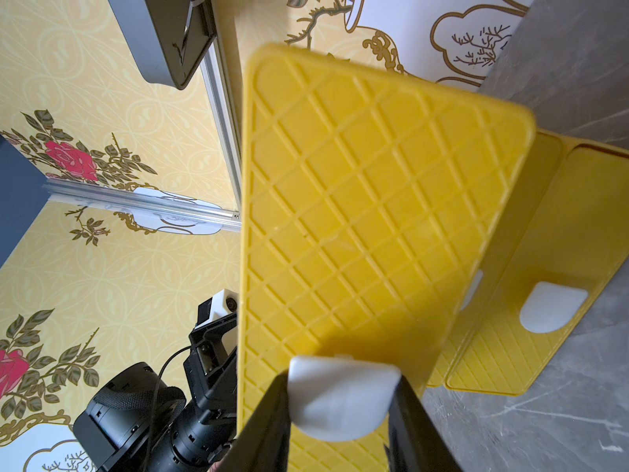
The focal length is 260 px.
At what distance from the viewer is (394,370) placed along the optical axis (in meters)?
0.082

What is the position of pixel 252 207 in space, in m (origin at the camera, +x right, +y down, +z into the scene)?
(-0.017, -0.007, 0.075)

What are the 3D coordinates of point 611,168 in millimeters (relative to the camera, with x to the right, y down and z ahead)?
(150, -32, 123)

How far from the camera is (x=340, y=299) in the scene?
0.085 metres

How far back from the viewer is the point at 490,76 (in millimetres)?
331

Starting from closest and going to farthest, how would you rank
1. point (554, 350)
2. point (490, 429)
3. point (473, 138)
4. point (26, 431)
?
point (473, 138), point (554, 350), point (490, 429), point (26, 431)

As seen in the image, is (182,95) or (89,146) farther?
(89,146)

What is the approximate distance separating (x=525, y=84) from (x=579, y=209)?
0.205m

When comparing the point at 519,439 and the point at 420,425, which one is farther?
the point at 519,439

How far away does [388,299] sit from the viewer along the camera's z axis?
0.279ft

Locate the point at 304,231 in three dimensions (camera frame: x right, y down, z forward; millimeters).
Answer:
(-3, -1, 76)

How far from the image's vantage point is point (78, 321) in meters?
0.675

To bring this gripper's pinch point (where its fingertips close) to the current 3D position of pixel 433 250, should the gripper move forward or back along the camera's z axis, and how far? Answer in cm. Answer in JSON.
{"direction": "back", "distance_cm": 1.7}

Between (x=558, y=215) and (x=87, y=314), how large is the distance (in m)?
0.892

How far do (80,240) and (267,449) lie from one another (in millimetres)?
919

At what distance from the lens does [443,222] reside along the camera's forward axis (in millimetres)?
74

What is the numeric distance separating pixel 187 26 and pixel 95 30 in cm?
23.1

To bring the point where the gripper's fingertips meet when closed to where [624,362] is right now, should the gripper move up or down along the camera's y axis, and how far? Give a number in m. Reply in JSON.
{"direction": "down", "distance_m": 0.021}

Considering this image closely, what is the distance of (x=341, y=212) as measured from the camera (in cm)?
7.3

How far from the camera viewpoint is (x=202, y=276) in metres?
0.767

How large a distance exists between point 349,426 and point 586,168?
158 millimetres

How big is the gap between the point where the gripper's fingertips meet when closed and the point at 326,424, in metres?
0.011

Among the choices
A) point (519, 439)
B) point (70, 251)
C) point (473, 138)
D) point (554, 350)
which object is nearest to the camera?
point (473, 138)

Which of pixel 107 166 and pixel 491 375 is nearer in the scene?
pixel 491 375

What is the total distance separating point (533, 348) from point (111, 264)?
890 mm

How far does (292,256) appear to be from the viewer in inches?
3.14

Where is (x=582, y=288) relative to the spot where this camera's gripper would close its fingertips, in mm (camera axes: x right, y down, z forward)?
(162, -20, 60)
